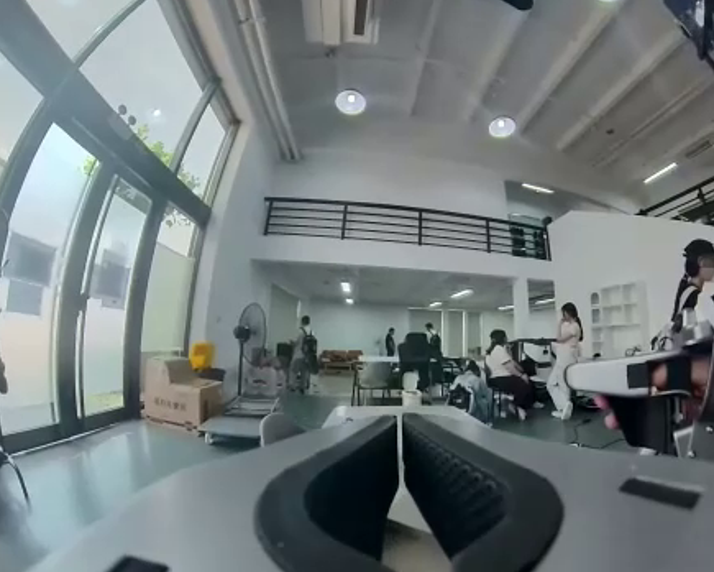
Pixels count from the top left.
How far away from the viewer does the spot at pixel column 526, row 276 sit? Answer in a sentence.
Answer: The distance between the lens and the spot at pixel column 526, row 276 is 14.4 feet.
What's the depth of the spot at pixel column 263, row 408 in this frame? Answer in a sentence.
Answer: The range from the camera to the spot at pixel column 263, row 408 is 8.8 feet.
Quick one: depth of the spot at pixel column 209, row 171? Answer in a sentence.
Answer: The spot at pixel column 209, row 171 appears at a camera distance of 11.5 feet.
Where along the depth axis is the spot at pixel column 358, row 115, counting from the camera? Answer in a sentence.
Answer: The spot at pixel column 358, row 115 sits 16.8 feet from the camera.
